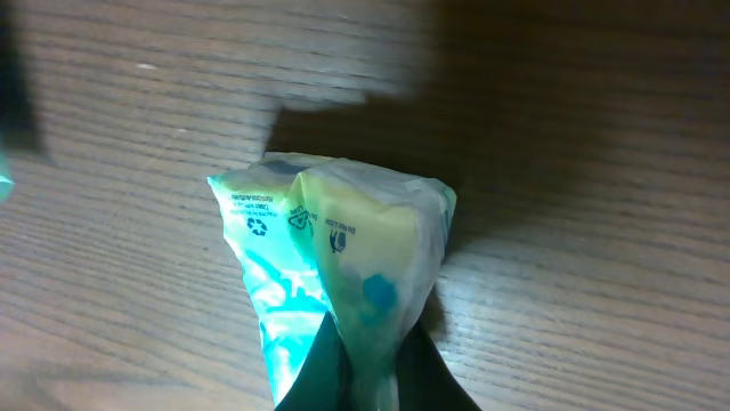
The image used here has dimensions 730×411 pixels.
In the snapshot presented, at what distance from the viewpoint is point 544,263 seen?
94 millimetres

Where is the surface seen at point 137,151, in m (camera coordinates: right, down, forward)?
(-0.065, -0.015, 0.107)

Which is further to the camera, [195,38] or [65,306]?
[65,306]

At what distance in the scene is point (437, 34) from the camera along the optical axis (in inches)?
3.01

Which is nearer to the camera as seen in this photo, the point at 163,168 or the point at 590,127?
the point at 590,127

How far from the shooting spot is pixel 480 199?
0.090 metres

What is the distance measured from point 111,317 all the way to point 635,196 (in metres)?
0.180

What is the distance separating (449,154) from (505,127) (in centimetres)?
1.3

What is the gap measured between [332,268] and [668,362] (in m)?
0.096

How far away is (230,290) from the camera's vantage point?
0.405ft

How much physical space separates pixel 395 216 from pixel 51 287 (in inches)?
6.06

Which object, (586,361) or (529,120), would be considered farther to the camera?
(586,361)

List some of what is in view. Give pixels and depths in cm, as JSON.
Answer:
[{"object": "packet", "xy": [342, 244], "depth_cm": 7.2}]

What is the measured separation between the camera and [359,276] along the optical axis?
71mm

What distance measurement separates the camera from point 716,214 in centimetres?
7.9

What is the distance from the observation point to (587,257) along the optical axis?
9.0 centimetres

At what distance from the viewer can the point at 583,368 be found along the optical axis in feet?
0.345

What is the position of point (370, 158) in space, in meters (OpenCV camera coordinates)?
(0.002, -0.011, 0.092)
